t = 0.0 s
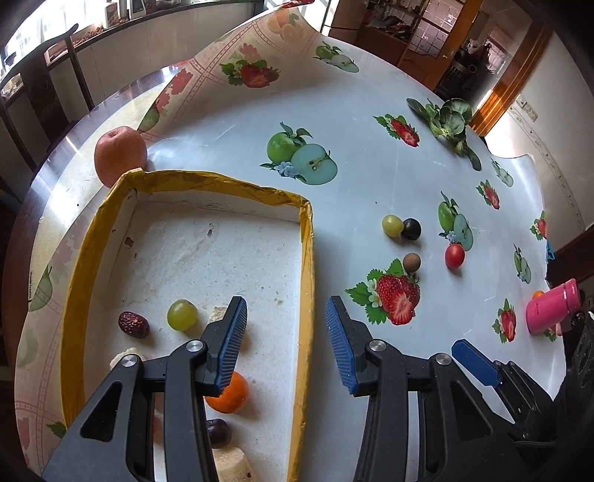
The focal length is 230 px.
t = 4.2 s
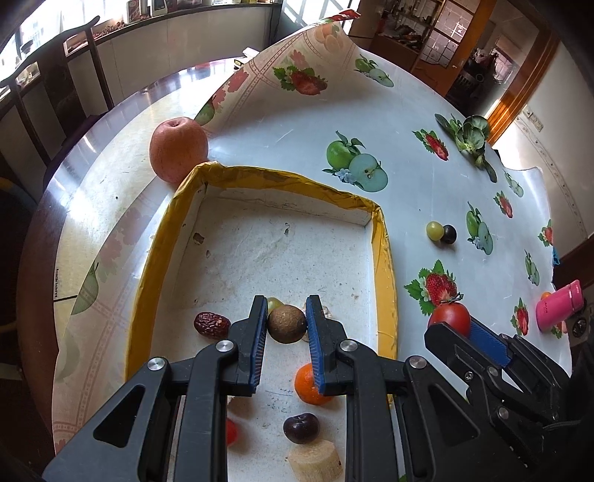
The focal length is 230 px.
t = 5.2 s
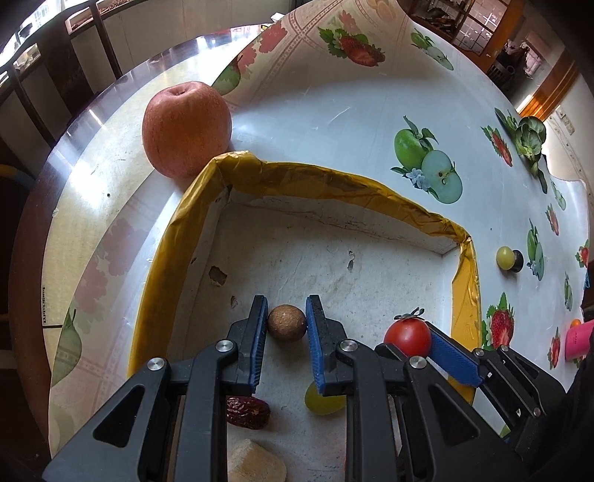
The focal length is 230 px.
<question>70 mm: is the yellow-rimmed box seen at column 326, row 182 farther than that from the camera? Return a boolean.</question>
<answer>true</answer>
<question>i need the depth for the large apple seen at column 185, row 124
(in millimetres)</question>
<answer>119</answer>
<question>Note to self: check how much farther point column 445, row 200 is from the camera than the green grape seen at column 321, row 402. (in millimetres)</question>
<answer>81</answer>
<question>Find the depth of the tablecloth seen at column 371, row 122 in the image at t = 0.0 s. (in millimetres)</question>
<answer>297</answer>
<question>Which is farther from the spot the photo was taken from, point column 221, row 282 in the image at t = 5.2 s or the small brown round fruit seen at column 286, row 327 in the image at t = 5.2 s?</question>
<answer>point column 221, row 282 in the image at t = 5.2 s</answer>
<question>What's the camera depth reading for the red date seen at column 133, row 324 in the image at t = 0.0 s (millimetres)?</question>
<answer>147</answer>
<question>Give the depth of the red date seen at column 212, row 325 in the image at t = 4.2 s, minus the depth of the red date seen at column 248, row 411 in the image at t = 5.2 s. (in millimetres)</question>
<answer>62</answer>
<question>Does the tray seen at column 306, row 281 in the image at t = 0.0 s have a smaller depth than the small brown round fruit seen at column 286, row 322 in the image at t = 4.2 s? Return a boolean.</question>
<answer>false</answer>
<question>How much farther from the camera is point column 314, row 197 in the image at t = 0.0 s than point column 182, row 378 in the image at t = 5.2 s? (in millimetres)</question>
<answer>191</answer>
